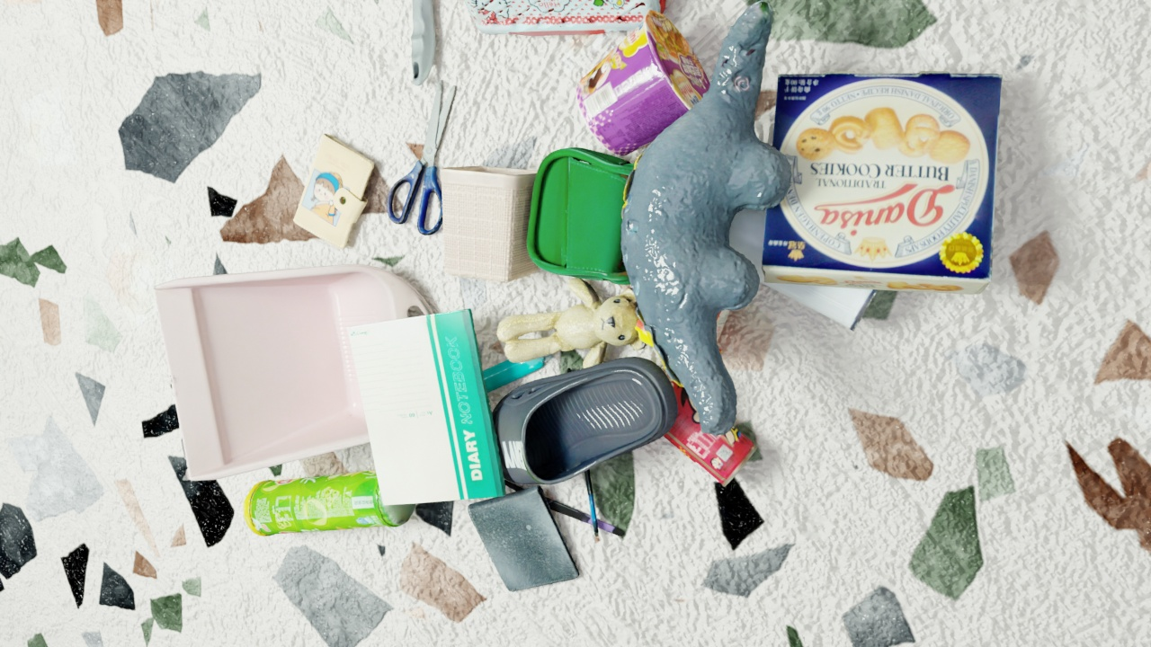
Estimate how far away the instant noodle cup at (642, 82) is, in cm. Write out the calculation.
Edge pixels: (687, 41), (594, 135)
Physical size across the line of sight: about 12.5 cm
Apparent size = sqrt((687 - 594)^2 + (135 - 41)^2) = 132 px
Focal length: about 830 px
Distance from the camera = focal length * physical size / apparent size = 830 * 12.5 / 132 = 78.6 cm
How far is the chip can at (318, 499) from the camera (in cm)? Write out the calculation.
Edge pixels: (244, 517), (415, 505)
Physical size across the line of sight: about 21.0 cm
Apparent size = sqrt((415 - 244)^2 + (517 - 505)^2) = 171 px
Distance from the camera = focal length * physical size / apparent size = 830 * 21.0 / 171 = 101.9 cm
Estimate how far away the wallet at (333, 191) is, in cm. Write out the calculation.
Edge pixels: (351, 148), (319, 238)
Physical size across the line of sight: about 11.3 cm
Apparent size = sqrt((351 - 319)^2 + (238 - 148)^2) = 96 px
Distance from the camera = focal length * physical size / apparent size = 830 * 11.3 / 96 = 97.7 cm
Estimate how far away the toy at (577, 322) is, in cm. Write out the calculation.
Edge pixels: (503, 351), (636, 302)
Physical size across the line of sight: about 14.7 cm
Apparent size = sqrt((636 - 503)^2 + (351 - 302)^2) = 142 px
Distance from the camera = focal length * physical size / apparent size = 830 * 14.7 / 142 = 85.9 cm
